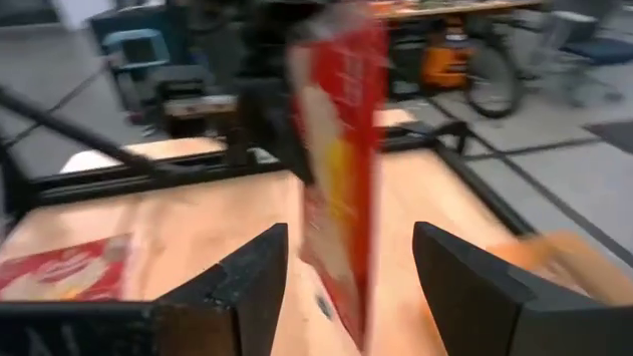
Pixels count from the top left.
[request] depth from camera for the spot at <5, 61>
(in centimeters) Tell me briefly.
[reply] The spot at <5, 61> lies at roughly 396.2 cm from the camera.
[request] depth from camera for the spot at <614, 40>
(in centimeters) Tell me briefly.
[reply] The spot at <614, 40> lies at roughly 257.7 cm from the camera.
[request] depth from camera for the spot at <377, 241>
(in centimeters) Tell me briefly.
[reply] The spot at <377, 241> lies at roughly 44.4 cm from the camera.
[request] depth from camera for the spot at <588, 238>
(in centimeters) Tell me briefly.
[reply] The spot at <588, 238> lies at roughly 149.0 cm from the camera.
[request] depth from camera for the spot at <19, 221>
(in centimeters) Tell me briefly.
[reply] The spot at <19, 221> lies at roughly 51.7 cm from the camera.
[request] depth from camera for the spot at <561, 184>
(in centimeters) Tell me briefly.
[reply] The spot at <561, 184> lies at roughly 181.6 cm from the camera.
